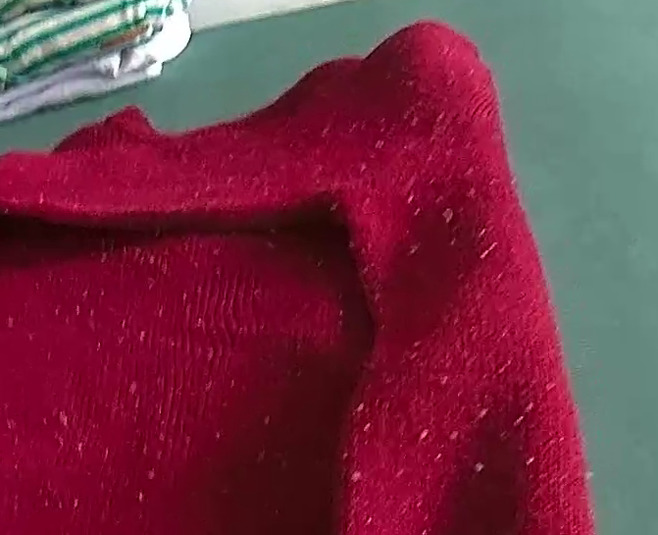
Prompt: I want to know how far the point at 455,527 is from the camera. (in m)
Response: approx. 0.178 metres

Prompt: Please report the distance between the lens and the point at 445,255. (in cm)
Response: approx. 25.5 centimetres

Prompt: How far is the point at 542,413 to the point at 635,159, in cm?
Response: approx. 19.6 centimetres

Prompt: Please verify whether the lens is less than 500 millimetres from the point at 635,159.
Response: yes

